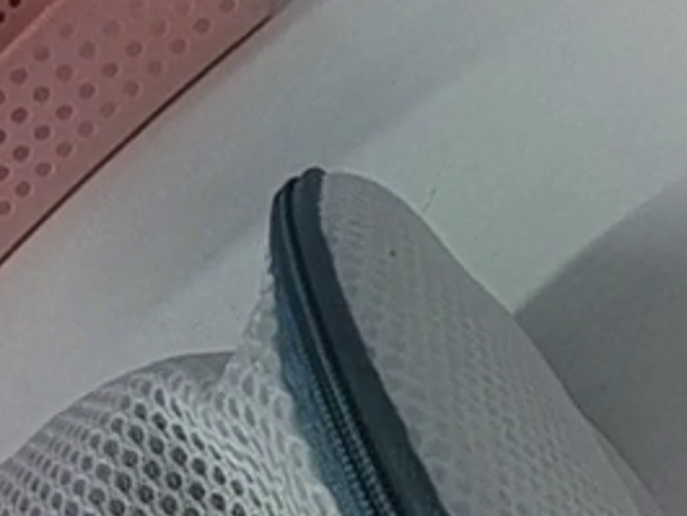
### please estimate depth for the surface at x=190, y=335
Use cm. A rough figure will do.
35 cm.

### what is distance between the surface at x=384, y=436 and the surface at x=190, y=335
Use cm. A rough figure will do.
26 cm.

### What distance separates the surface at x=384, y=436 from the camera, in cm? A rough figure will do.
10 cm.

